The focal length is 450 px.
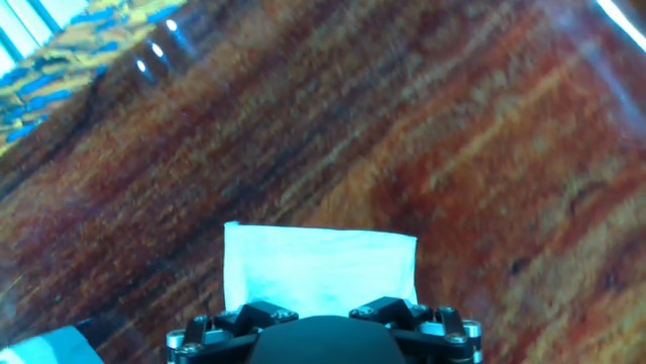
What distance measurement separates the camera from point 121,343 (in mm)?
360

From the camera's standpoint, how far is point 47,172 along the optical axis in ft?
1.23

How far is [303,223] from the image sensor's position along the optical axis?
363 millimetres

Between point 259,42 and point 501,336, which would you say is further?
point 259,42

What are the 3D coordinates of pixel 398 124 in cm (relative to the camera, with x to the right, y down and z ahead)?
(5.7, -5.1, 36.7)

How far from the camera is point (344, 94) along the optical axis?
1.217ft

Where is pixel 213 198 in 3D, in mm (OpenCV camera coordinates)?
(-92, 8, 367)

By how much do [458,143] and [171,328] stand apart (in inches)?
10.65

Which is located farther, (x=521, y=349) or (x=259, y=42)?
(x=259, y=42)

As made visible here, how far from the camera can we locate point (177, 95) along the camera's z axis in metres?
0.38

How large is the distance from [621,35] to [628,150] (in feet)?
0.30

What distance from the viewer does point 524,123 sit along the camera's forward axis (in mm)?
363

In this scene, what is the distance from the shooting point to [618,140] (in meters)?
0.36

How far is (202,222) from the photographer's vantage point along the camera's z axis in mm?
366

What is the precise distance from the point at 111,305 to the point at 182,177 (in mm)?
115

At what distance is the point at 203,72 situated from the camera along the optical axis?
0.38m

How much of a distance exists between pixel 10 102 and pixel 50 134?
4.5cm

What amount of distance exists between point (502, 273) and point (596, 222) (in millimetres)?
83

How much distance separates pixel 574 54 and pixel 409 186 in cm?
17.0

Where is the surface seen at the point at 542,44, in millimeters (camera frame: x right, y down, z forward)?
(173, -116, 369)
